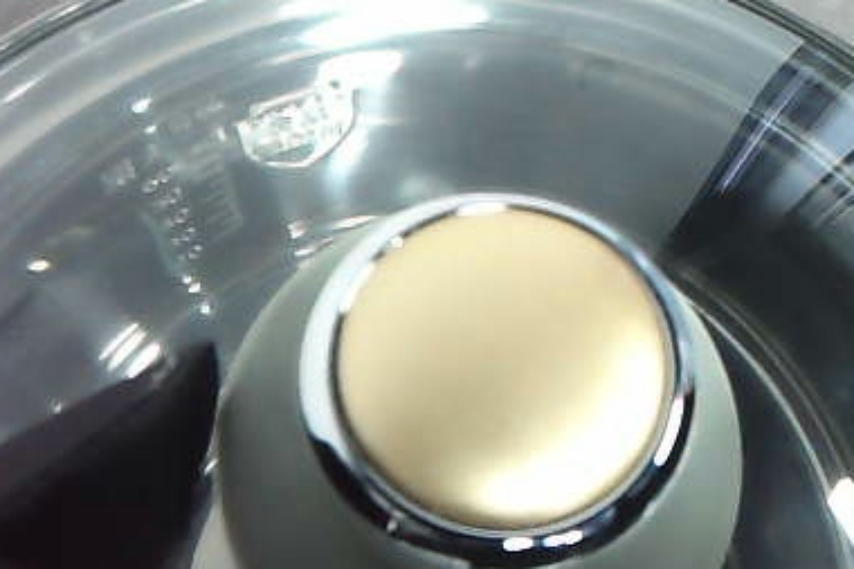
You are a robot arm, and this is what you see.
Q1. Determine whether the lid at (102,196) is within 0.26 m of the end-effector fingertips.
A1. Yep.

